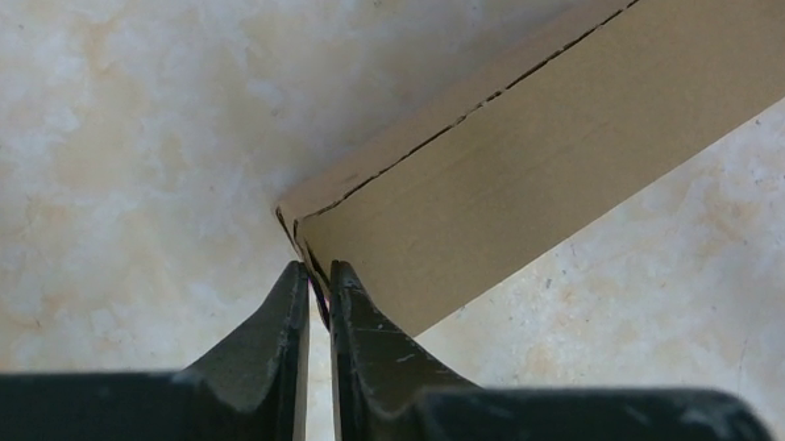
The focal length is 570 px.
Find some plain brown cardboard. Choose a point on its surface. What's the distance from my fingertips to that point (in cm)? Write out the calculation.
Where the fingertips would meet: pixel (320, 276), depth: about 14.9 cm
Plain brown cardboard: pixel (735, 15), depth: about 18.9 cm
Ahead = object depth - fingertip depth = 18.9 - 14.9 = 4.0 cm
Right of the fingertips: about 13.9 cm
Down from the fingertips: about -8.2 cm
Straight-line distance = sqrt(ahead^2 + right^2 + down^2) = sqrt(4.0^2 + 13.9^2 + (-8.2)^2) = 16.6 cm
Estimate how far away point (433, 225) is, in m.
0.18
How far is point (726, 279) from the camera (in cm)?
38.7
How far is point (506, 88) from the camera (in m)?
0.18
